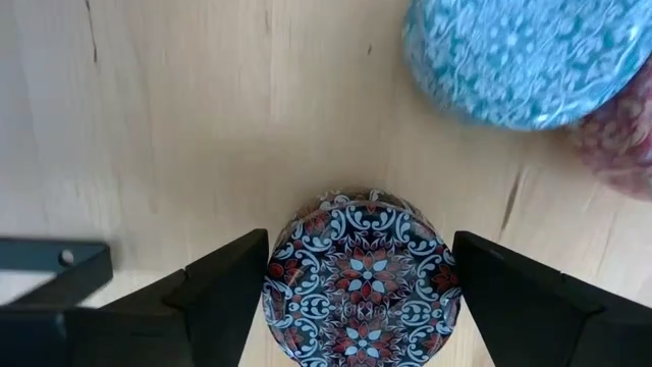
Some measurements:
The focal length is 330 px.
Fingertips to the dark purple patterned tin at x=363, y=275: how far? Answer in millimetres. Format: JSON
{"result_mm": 15}

